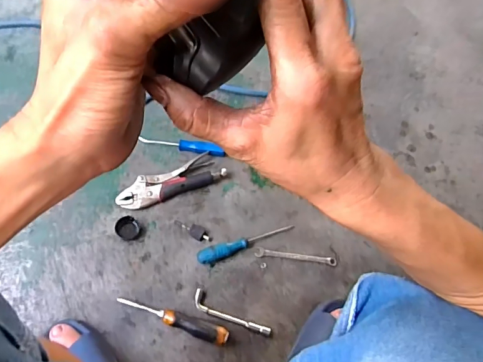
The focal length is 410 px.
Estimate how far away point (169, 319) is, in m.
0.679
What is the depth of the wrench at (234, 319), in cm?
70.9
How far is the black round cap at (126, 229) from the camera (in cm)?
76.3
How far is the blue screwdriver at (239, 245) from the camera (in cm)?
77.8
